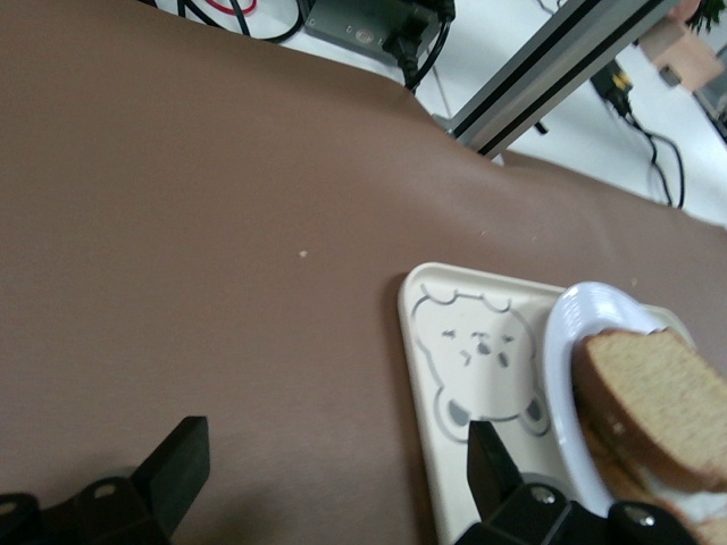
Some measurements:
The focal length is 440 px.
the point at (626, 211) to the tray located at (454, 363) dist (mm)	424
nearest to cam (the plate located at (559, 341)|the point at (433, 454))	point at (433, 454)
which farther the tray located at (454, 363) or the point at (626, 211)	point at (626, 211)
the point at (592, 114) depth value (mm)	692
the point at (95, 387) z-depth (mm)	172
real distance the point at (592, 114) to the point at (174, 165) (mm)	678
